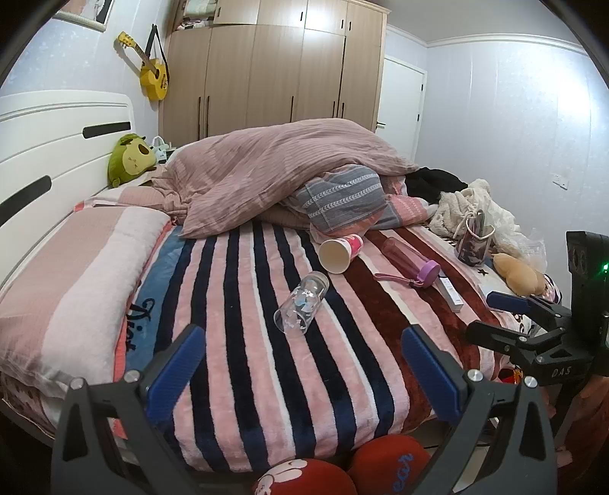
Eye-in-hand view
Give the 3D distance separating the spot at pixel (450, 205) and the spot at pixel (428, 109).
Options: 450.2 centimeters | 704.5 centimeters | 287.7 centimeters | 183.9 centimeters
287.7 centimeters
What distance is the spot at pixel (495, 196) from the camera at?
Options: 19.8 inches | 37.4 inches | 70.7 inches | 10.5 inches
70.7 inches
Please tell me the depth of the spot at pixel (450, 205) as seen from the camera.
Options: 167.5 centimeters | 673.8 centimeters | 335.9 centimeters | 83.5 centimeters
83.5 centimeters
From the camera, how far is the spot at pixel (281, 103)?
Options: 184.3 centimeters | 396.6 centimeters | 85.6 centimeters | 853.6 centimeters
184.3 centimeters
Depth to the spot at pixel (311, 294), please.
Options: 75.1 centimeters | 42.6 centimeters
42.6 centimeters
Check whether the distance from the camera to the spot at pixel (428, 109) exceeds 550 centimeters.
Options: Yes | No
No
